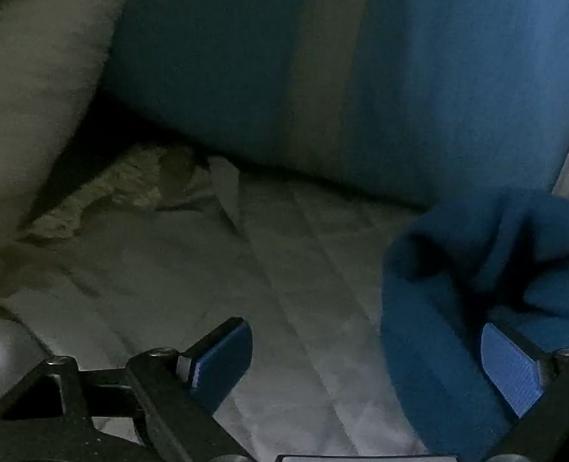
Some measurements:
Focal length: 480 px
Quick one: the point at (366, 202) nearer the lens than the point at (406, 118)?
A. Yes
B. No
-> B
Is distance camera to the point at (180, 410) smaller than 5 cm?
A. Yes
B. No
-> B
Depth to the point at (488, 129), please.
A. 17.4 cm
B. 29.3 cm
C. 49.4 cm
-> B
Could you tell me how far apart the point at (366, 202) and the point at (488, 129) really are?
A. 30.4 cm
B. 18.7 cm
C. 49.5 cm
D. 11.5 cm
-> D
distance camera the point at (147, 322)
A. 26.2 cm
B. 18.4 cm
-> A
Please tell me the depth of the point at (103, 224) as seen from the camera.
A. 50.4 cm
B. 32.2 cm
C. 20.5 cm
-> B
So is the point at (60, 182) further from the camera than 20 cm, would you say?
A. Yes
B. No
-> A
